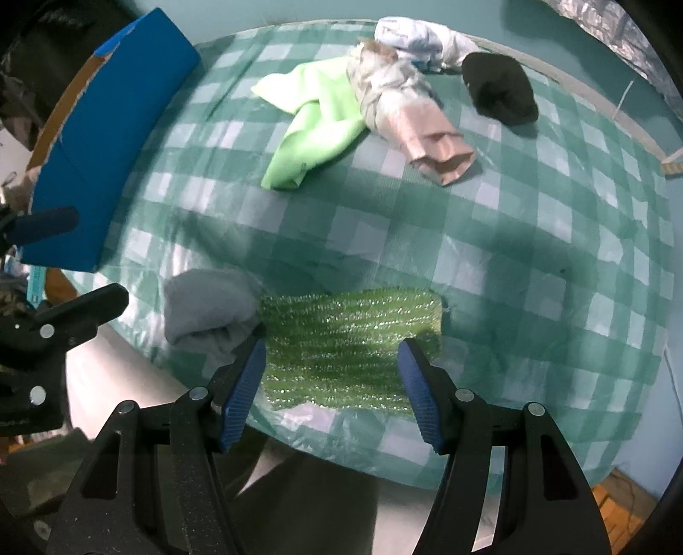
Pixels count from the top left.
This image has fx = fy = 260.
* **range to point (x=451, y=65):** 14.8 centimeters
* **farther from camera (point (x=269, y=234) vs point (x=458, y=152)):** point (x=269, y=234)
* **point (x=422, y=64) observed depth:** 15.2 centimeters
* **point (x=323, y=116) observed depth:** 16.1 centimeters
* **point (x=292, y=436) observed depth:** 15.6 centimeters
